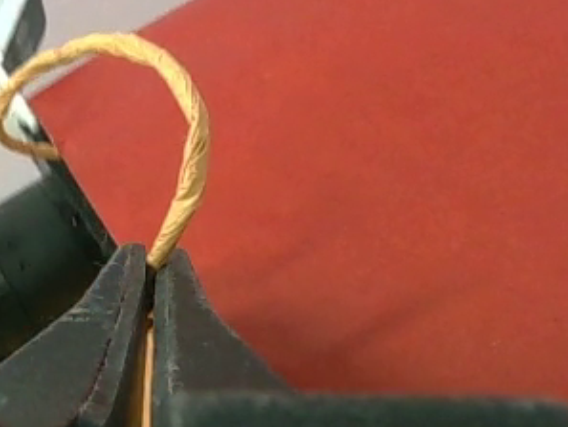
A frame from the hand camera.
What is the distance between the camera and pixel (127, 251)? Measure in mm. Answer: 138 millimeters.
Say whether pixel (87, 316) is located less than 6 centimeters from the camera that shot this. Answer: No.
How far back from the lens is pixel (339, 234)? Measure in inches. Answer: 8.1 inches.
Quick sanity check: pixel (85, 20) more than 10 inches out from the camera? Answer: Yes.
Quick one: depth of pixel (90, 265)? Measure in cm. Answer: 26.2 centimeters.
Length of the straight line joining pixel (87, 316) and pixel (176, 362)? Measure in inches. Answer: 0.9 inches.
